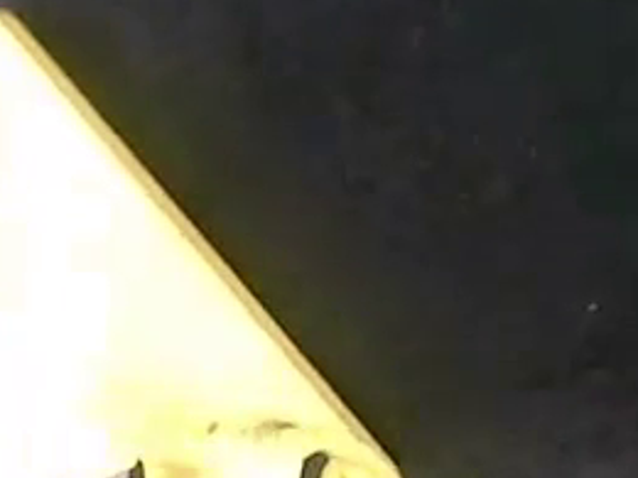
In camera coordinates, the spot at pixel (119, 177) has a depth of 120 millimetres.
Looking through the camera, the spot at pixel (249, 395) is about 122 millimetres away.
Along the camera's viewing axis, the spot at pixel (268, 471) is 123 millimetres out.
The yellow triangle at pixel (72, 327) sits 123 millimetres from the camera.
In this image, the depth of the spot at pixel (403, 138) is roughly 125 millimetres.
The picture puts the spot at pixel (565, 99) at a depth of 124 millimetres.
